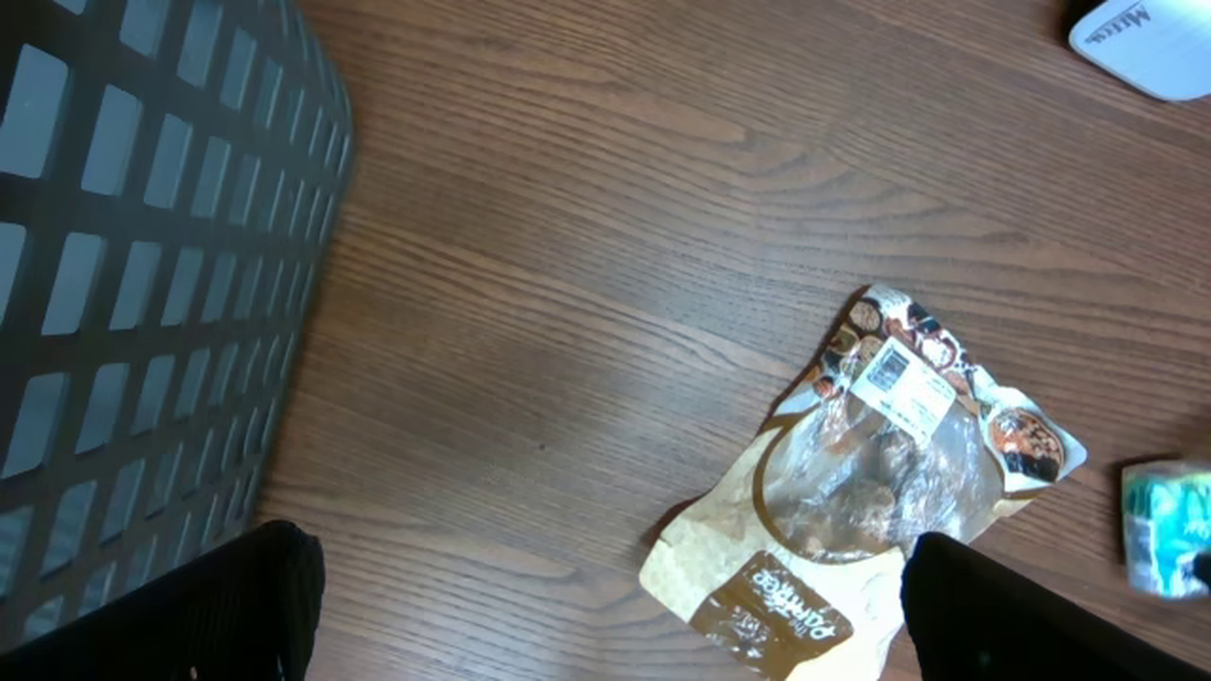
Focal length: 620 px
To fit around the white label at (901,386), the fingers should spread 4.9 cm.
